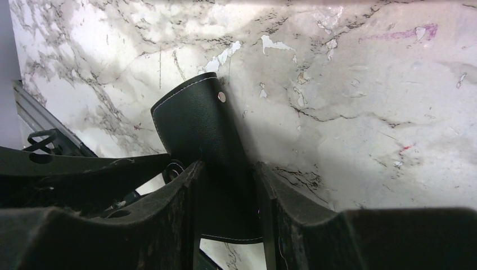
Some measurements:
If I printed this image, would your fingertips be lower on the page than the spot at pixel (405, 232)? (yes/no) no
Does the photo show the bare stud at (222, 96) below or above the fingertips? above
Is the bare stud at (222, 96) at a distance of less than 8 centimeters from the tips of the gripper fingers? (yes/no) yes
